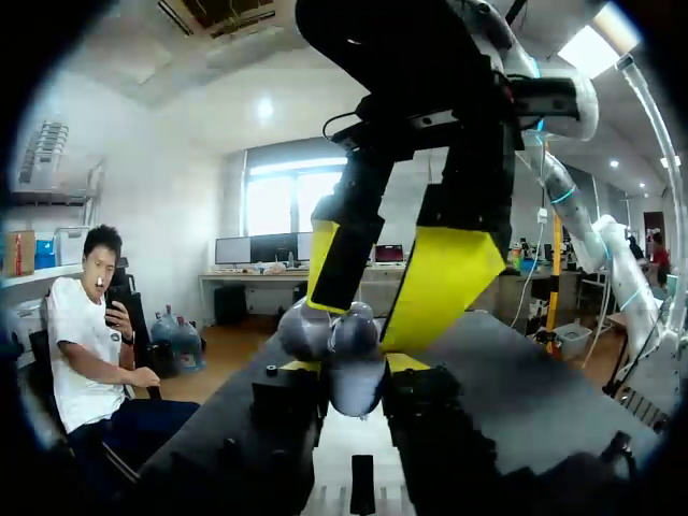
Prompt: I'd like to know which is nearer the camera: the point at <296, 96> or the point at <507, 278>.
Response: The point at <507, 278>

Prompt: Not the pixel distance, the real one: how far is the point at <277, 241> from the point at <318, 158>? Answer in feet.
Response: Roughly 4.3 ft

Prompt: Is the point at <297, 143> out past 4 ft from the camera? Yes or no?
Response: Yes

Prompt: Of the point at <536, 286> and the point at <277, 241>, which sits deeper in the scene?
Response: The point at <277, 241>

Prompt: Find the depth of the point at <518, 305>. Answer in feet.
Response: Roughly 4.4 ft

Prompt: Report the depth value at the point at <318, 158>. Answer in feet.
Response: Roughly 9.5 ft

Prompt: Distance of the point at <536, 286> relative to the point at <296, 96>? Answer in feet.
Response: Roughly 9.7 ft

